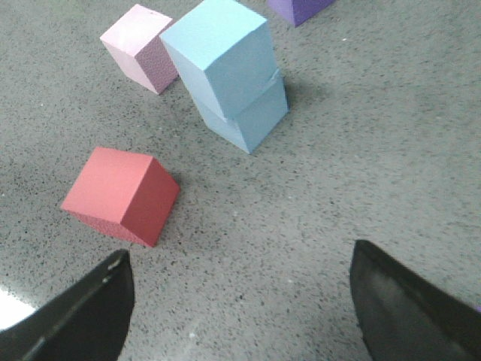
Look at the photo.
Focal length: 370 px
<question>Taking error as where the robot ended minus where it should be, in image x increasing rightward: if it should be at the purple cube at (303, 13) but ended at the pebbled blue block at (219, 45), is the error positive or negative?
[a] positive
[b] negative</question>
<answer>b</answer>
<question>If something is placed just right of the pebbled blue block at (219, 45) in the picture, is it on the side of the pebbled blue block at (219, 45) that faces the purple cube at (303, 13)?
[a] no
[b] yes</question>
<answer>b</answer>
